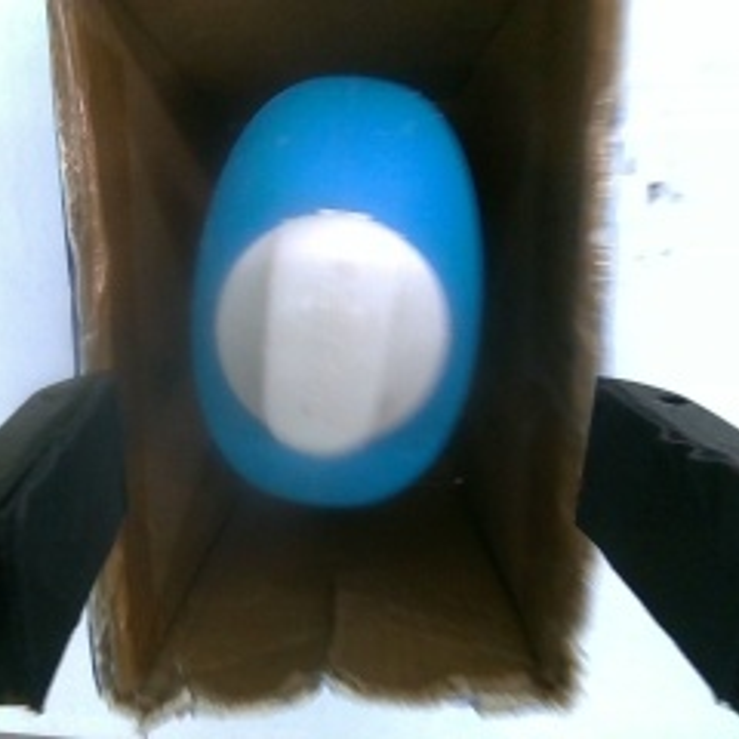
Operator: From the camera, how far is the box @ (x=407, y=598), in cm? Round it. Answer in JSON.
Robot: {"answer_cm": 16}
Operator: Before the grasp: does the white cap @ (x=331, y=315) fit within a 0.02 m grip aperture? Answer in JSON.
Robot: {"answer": false}
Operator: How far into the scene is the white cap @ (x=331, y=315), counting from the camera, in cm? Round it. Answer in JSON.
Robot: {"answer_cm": 10}
